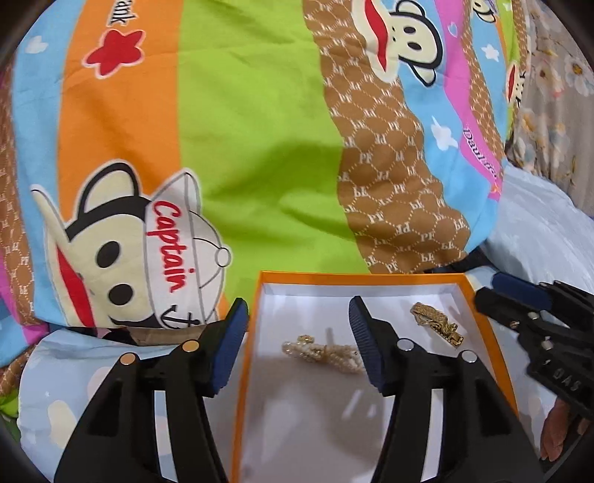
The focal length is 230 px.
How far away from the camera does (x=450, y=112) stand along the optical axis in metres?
0.281

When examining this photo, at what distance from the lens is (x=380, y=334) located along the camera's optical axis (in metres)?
0.084

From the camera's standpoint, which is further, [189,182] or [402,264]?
[402,264]

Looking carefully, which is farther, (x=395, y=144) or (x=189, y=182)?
(x=395, y=144)

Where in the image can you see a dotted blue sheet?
[67, 371]

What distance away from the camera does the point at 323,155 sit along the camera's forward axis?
205 millimetres

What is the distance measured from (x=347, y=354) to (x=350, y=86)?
0.888 ft

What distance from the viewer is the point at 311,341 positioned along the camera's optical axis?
16.5 centimetres

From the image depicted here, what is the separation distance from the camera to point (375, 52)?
0.710ft

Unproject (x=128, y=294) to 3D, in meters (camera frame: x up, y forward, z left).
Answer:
(-0.047, 0.158, 0.148)

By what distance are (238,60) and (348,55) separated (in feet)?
0.422

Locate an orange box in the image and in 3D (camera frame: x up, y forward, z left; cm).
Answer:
(356,277), at (-3.1, 19.0, -5.1)

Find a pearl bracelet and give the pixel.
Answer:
(323, 351)

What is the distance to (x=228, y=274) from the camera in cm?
20.7

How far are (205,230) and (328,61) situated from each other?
0.725ft

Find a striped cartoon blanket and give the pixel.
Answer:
(241, 148)

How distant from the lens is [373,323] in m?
0.091

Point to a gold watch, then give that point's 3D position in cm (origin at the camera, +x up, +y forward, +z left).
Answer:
[438,323], at (-7.5, 16.9, -12.9)

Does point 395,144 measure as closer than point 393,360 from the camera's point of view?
No

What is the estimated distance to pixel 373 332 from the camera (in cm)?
8.6

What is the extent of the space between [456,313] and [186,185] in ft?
0.925

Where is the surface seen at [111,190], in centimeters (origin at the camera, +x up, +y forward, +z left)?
(4.4, 14.8, 16.3)
